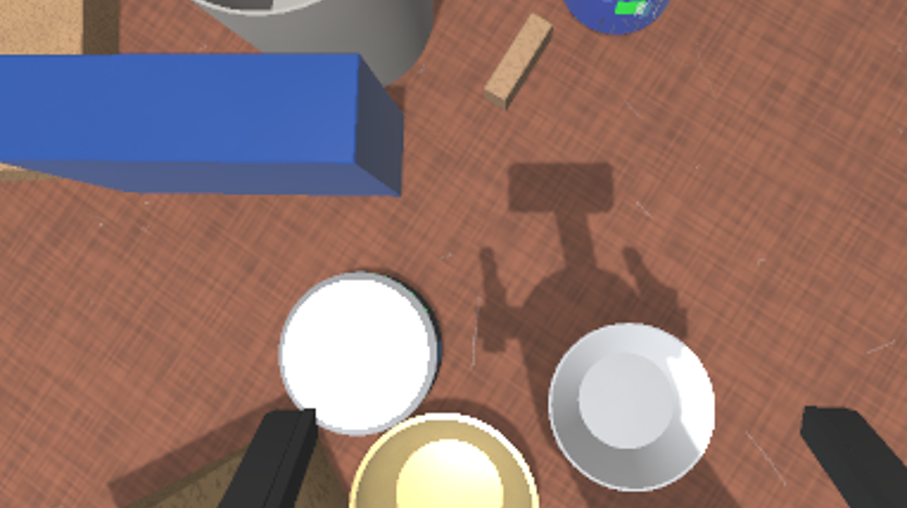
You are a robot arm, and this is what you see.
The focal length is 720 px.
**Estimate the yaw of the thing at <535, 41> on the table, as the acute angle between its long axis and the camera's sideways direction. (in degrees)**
about 58°

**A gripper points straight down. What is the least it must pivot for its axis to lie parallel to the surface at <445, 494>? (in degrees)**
about 90°

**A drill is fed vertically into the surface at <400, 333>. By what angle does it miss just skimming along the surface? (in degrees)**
about 90°

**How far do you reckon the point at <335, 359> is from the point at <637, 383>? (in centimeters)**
about 16 centimetres

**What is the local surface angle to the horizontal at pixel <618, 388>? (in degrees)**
about 0°

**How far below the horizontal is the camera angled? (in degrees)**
about 84°

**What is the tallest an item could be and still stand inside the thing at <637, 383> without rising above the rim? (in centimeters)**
about 2 centimetres

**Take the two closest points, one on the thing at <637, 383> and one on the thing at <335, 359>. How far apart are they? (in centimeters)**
about 6 centimetres

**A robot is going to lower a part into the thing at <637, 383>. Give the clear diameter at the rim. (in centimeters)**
about 8 centimetres

